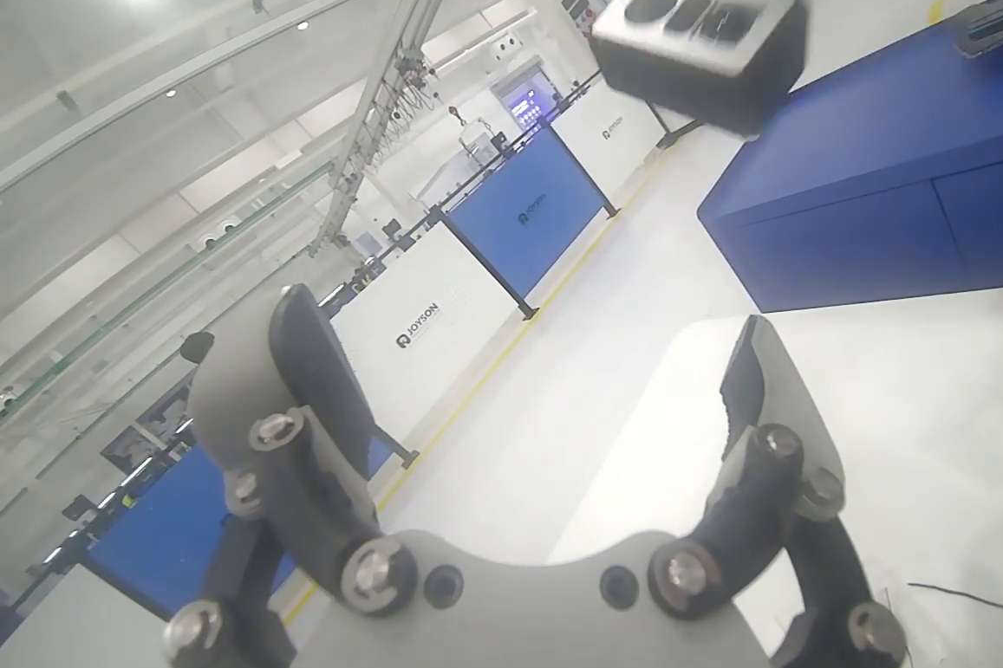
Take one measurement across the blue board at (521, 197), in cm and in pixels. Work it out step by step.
Actual size ≈ 79.4 cm
Opposite edges: (496, 170), (567, 246)
Apparent size = sqrt((567 - 496)^2 + (246 - 170)^2) = 104 px
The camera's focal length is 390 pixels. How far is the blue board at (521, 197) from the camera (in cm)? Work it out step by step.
Distance from the camera = focal length * actual size / apparent size = 390 * 79.4 / 104 = 297.8 cm
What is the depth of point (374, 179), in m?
4.273
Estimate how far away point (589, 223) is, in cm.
327.0
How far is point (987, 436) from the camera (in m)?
0.336
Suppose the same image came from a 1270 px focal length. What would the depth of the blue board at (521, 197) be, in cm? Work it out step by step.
Distance from the camera = focal length * actual size / apparent size = 1270 * 79.4 / 104 = 969.6 cm
